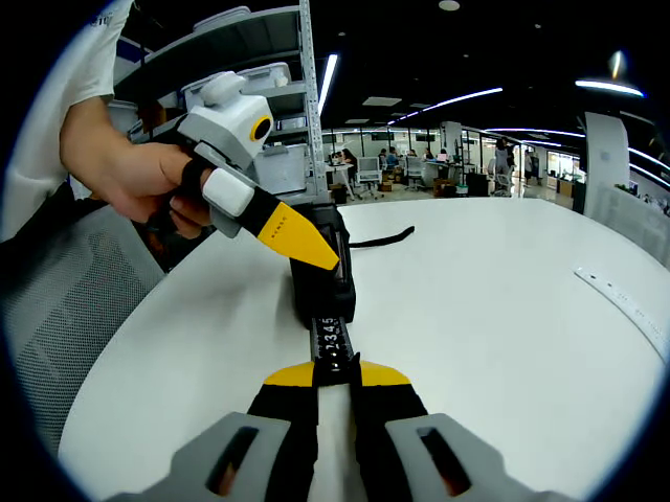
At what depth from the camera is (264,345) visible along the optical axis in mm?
149

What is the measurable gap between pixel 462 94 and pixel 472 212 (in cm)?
511.4

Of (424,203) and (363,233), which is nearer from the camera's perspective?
(363,233)

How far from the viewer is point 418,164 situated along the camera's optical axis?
183.02 inches

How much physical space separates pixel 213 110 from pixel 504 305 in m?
0.298

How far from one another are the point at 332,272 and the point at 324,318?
0.035 metres

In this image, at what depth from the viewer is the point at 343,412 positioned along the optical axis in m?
0.097

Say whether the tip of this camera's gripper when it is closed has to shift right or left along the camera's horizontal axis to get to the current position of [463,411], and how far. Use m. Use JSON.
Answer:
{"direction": "right", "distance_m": 0.062}

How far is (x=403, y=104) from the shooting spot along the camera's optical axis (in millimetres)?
4365

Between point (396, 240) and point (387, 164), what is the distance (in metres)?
5.619

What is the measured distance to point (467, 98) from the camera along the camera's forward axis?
3439 millimetres

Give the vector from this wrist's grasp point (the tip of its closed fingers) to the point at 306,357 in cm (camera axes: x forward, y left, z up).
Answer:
(1.2, 2.6, -0.5)

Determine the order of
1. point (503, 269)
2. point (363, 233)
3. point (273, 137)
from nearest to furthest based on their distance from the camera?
point (503, 269), point (363, 233), point (273, 137)

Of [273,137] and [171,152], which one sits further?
[273,137]

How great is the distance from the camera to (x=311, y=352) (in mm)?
135

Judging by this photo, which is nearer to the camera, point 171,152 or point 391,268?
point 171,152

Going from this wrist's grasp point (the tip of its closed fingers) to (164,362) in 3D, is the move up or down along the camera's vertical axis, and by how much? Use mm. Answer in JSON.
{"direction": "down", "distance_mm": 24}

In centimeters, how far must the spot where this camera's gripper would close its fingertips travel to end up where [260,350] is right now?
6.4

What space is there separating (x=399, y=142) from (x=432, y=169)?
1.540 meters

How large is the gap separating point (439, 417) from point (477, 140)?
6.609m

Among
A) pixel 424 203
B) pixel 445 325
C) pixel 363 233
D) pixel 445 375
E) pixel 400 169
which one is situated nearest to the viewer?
pixel 445 375

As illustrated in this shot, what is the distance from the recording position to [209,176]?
122 millimetres

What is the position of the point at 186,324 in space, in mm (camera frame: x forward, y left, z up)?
(170, 147, -65)

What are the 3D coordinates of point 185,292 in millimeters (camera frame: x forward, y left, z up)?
(228, 193, -43)

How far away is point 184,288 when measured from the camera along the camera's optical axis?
0.237 m

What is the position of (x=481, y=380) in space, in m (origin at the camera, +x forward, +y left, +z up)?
(0.098, -0.085, -0.074)

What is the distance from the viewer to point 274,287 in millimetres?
225
